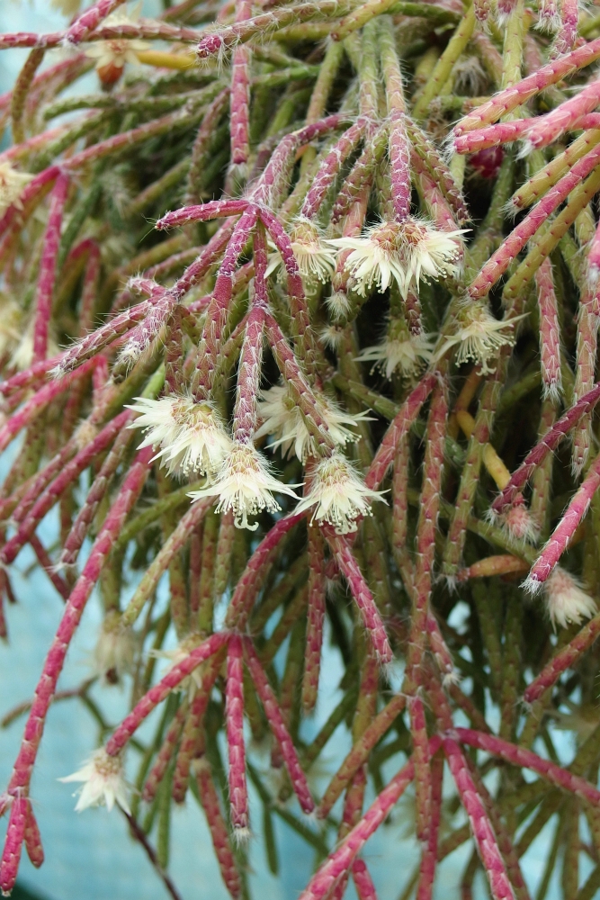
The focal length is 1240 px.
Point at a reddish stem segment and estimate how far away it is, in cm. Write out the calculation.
Position in the image: (236, 733)
Opposite edges: (232, 634), (239, 831)
Span in pixels = sqrt((239 - 232)^2 + (831 - 634)^2) = 197 px
Physical span: about 5.3 cm
Distance = focal length * physical span / span in pixels = 1240 * 5.3 / 197 = 33.4 cm
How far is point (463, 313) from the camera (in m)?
0.334
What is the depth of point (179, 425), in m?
0.304
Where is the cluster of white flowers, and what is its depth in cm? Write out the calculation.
Position in the image: (400, 254)
Opposite edges: (344, 263), (460, 248)
Span in pixels = sqrt((460 - 344)^2 + (263 - 248)^2) = 117 px
Physical span: about 2.8 cm
Distance = focal length * physical span / span in pixels = 1240 * 2.8 / 117 = 29.7 cm
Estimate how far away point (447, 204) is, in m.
0.324
